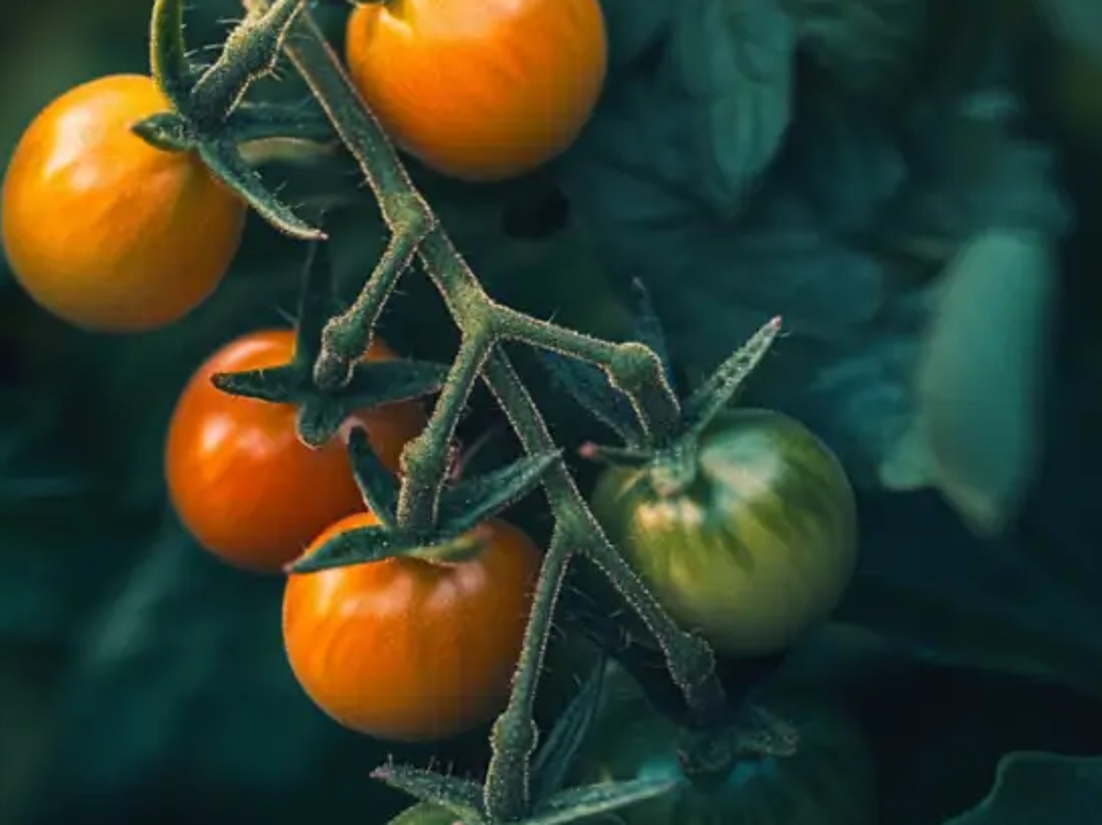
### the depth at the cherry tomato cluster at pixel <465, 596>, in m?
It's roughly 0.306 m from the lens.

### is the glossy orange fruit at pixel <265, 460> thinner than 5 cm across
yes

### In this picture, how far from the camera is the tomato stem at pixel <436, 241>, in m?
Roughly 0.313 m.

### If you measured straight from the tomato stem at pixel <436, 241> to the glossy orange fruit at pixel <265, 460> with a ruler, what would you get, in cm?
Roughly 2.8 cm.

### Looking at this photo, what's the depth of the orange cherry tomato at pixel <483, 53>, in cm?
Maybe 30.8 cm.

